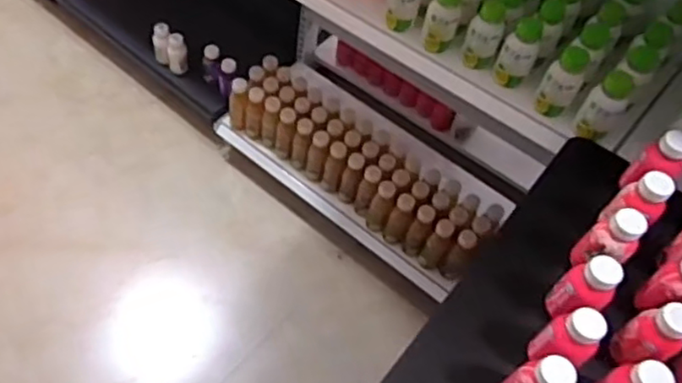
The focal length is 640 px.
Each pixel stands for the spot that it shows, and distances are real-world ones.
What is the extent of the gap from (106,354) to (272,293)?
474mm

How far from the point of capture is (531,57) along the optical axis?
116.3 cm

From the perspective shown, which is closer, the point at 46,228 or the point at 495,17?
the point at 495,17

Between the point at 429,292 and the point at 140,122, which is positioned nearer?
the point at 429,292

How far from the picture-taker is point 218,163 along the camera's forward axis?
1941mm

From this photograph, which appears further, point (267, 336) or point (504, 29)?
point (267, 336)

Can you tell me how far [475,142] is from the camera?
1.910 meters

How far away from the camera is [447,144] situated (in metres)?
1.964

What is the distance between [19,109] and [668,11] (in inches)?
65.99

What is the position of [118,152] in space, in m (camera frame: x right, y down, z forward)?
(-0.671, -0.119, 1.869)

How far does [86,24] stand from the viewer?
7.072ft

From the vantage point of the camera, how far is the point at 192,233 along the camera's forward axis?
1.832m

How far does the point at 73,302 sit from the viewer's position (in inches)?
65.03

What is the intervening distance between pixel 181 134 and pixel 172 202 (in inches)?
8.88

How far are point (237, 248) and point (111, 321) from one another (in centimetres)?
40.4

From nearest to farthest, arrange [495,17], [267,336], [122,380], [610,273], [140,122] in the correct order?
[610,273] → [495,17] → [122,380] → [267,336] → [140,122]

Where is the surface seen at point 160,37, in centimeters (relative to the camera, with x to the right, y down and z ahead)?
(-55.0, -46.9, 190.4)

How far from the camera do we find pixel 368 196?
1.675 meters

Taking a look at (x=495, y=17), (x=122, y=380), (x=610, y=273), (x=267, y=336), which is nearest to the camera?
(x=610, y=273)

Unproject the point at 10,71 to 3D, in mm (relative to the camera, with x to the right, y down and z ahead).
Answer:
(-1032, -378, 1904)

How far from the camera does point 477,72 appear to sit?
1246 millimetres

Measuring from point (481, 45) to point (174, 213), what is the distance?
1035 mm

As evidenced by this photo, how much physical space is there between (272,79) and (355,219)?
0.452m
